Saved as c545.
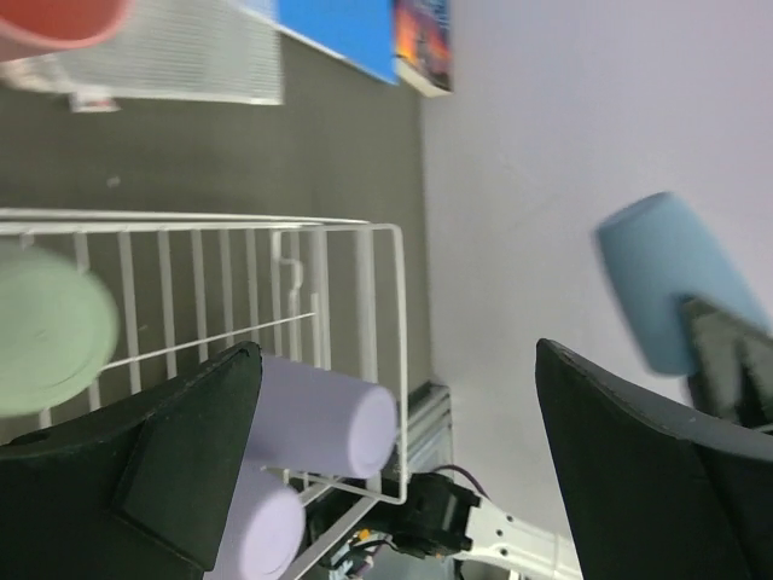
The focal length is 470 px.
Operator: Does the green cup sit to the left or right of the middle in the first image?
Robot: Left.
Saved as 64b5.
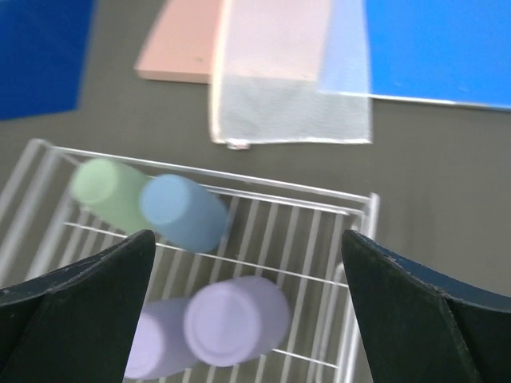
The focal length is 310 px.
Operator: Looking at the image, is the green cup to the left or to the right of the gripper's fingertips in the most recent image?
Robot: Left.
